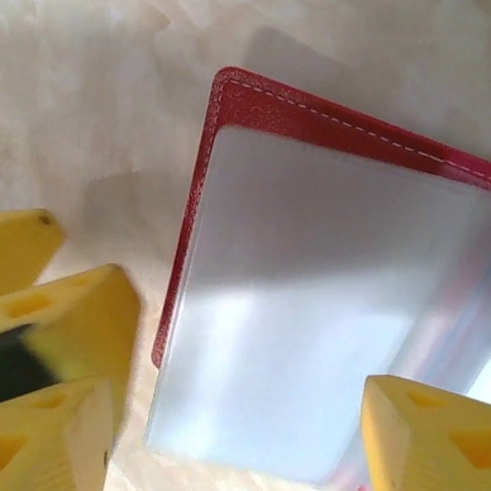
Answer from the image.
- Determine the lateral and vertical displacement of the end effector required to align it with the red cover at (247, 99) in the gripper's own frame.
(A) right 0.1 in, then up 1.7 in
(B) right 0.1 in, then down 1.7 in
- (A) right 0.1 in, then up 1.7 in
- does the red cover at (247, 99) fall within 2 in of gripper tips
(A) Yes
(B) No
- (B) No
